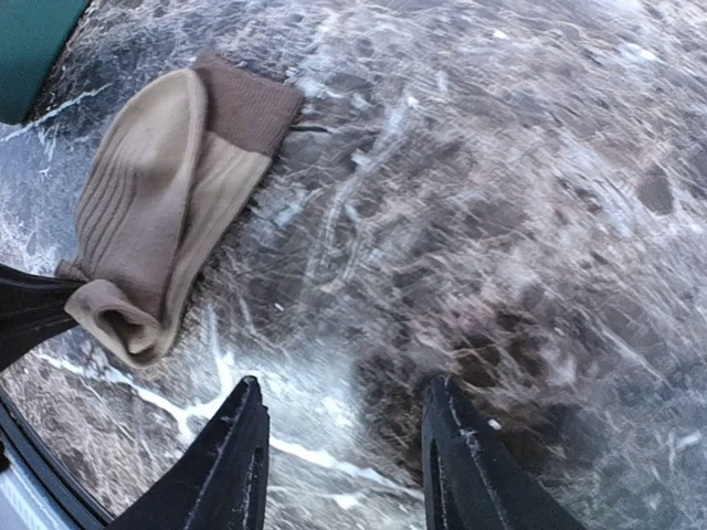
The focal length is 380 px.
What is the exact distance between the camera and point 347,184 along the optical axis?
129 mm

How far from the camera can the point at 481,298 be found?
11.3 cm

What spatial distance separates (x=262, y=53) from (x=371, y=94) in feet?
0.188

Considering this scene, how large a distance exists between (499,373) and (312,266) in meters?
0.072

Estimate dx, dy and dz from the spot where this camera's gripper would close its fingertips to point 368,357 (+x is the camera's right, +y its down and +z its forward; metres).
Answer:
(0.007, 0.000, 0.042)

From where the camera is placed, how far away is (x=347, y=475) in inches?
4.78

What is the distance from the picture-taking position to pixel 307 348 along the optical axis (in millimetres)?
130

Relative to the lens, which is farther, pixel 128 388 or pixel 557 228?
pixel 128 388

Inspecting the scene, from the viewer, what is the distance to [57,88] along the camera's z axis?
20.7 cm

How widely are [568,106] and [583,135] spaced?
1.2 cm

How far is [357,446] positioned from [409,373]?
1.28 inches

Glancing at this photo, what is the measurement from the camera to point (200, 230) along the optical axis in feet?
0.460

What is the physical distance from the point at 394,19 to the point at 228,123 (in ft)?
0.262

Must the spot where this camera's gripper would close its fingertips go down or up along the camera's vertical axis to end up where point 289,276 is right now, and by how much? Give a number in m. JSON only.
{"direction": "up", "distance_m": 0.026}

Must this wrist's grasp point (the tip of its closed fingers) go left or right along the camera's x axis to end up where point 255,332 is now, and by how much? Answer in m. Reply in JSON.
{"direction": "left", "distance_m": 0.033}

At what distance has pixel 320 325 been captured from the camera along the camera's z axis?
128 mm

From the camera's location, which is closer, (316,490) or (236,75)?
(316,490)

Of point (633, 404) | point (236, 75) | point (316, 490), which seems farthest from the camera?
point (236, 75)

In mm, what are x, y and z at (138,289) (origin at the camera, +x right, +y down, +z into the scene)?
(-84, 10, 140)

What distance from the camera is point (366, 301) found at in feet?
0.407

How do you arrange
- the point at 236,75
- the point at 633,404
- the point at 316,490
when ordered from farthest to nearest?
the point at 236,75, the point at 316,490, the point at 633,404

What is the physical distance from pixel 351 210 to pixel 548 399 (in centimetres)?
9.1

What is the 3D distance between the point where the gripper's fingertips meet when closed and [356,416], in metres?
0.047

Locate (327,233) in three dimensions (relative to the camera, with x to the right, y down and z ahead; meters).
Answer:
(-0.005, -0.011, 0.130)

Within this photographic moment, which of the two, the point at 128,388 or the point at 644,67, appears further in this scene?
the point at 128,388

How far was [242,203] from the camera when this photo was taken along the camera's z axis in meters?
0.139

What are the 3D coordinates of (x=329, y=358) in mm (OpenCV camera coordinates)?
(-4, 31, 127)
